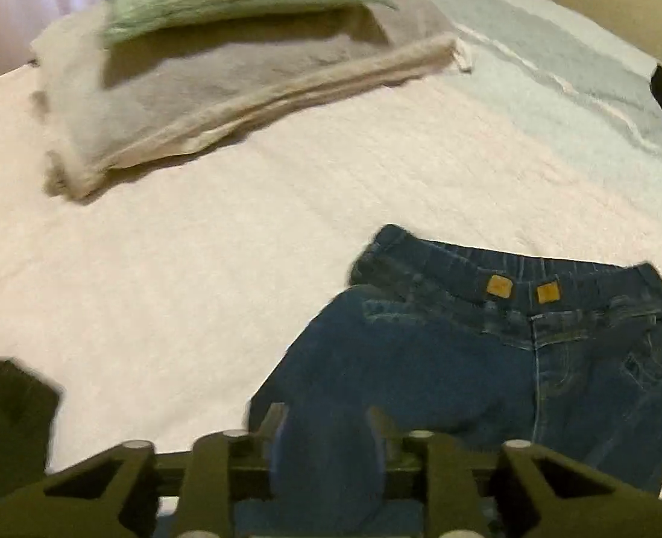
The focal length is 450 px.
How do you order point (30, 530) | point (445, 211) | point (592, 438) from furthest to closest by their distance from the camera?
point (445, 211) > point (592, 438) > point (30, 530)

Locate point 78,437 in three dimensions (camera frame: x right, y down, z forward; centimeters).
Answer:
(-24.6, 15.4, 36.0)

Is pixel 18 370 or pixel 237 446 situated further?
pixel 18 370

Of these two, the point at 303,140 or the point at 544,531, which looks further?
the point at 303,140

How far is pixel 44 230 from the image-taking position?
1.730 feet

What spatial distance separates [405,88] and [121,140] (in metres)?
0.483

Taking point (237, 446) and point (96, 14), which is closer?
point (237, 446)

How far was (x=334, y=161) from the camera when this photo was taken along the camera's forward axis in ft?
1.998

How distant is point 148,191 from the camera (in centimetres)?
57.4

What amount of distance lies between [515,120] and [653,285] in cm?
38.4

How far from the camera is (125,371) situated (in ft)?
1.336

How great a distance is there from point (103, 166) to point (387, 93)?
47.6 cm

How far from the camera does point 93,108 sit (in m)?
0.533

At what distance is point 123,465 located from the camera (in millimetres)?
81

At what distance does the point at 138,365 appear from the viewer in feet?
1.352

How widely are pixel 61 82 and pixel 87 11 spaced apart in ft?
0.636

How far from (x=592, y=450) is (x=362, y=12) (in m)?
0.716

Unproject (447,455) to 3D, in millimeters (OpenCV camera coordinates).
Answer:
(25, 40, 90)

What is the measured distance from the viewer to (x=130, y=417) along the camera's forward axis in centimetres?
37.6

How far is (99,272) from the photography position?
0.488 m

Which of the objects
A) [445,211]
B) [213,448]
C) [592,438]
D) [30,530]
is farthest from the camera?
[445,211]

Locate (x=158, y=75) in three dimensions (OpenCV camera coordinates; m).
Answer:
(-0.237, -0.275, 0.549)

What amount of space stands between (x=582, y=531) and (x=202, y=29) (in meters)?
0.692
